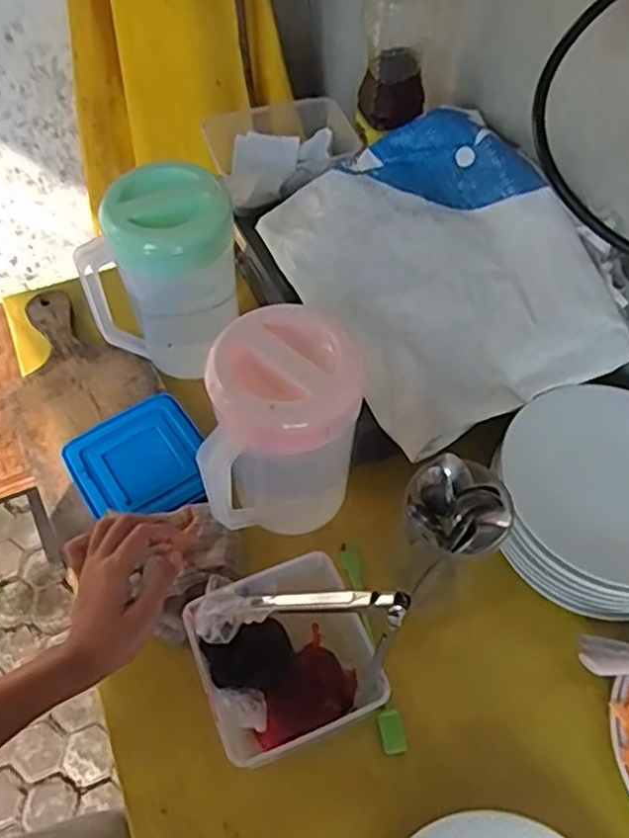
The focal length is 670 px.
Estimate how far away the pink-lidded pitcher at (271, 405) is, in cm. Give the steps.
Opposite edges: (281, 305), (281, 535)
Real size ≈ 20.7 cm
Size in pixels = 535 - 305 = 230 px
Depth = focal length * real size / size in pixels = 670 * 20.7 / 230 = 60.3 cm
